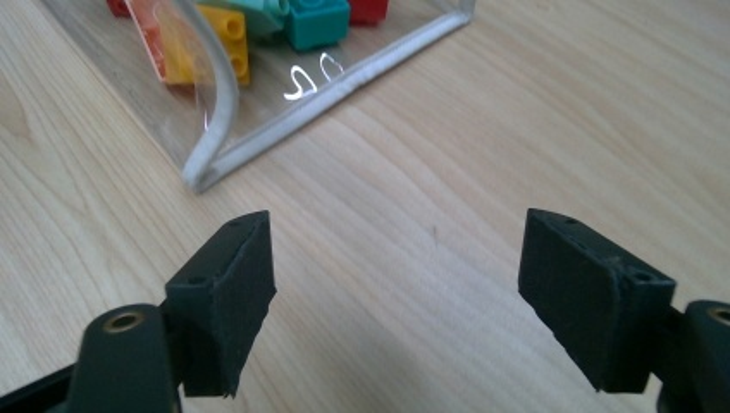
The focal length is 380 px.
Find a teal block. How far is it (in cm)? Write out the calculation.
Position in the image: (317, 19)
Edge pixels: (286, 25), (346, 25)
Apparent size = 346 - 286 = 60 px
True size ≈ 3.3 cm
Distance = focal length × true size / apparent size = 380 × 3.3 / 60 = 20.9 cm
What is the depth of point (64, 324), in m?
0.132
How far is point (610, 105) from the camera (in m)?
0.220
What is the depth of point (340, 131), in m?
0.187
